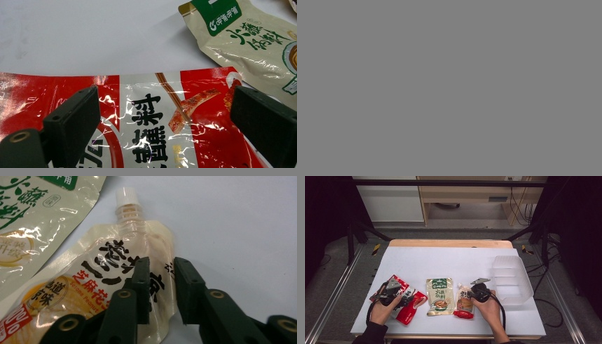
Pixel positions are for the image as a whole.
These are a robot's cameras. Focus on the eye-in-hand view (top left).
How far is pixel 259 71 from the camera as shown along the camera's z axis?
0.480ft

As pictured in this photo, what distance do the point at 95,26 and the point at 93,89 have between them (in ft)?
0.460

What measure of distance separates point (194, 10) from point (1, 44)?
23.1cm

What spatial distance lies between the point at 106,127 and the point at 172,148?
5.6 cm

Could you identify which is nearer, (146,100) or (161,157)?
(161,157)

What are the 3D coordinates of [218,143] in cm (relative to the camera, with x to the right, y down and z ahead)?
(4.9, 4.2, 10.6)

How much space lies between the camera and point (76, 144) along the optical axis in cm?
6.9

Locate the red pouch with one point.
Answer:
[154, 133]

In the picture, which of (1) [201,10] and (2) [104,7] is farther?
(2) [104,7]

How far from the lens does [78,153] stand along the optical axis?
71 millimetres

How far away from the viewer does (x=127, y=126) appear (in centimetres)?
12.7

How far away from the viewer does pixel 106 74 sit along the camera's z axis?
0.161m

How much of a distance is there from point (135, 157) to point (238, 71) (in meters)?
0.129

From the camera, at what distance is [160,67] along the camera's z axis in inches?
6.51

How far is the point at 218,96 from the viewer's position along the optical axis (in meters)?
0.123

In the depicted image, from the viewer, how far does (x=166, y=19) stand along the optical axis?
201 millimetres

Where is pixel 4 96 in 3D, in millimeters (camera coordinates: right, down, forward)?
(-118, 10, 123)

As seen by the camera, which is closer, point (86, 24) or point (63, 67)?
point (63, 67)
